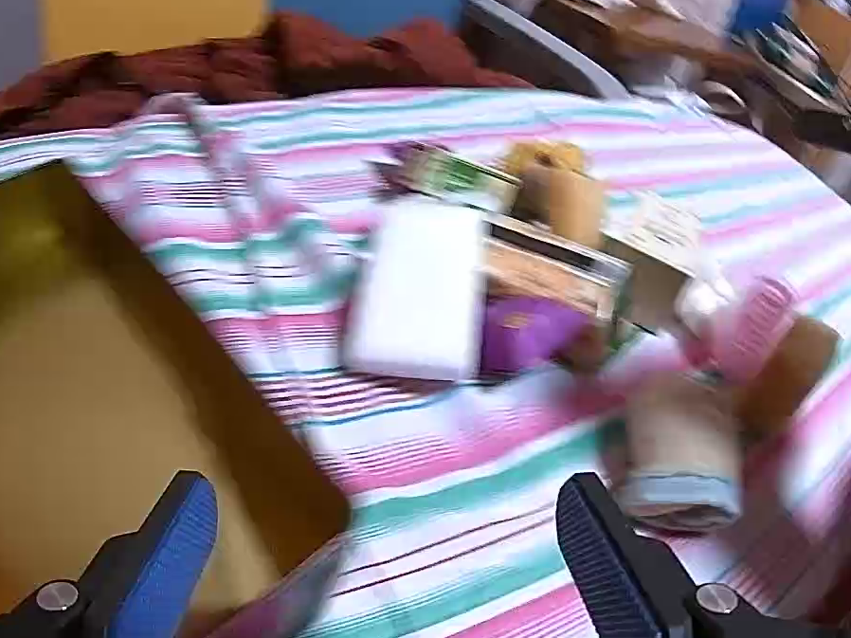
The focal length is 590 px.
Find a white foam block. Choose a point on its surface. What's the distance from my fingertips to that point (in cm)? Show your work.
Where the fingertips would meet: at (383, 473), depth: about 13.1 cm
White foam block: at (416, 314), depth: about 28.1 cm
Forward = object depth - fingertip depth = 28.1 - 13.1 = 15.0 cm
Right of the fingertips: about 1.6 cm
Down from the fingertips: about -3.8 cm
Straight-line distance = sqrt(forward^2 + right^2 + down^2) = sqrt(15.0^2 + 1.6^2 + (-3.8)^2) = 15.6 cm
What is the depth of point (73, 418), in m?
0.242
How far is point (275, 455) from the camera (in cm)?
22.2
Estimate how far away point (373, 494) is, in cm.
23.7
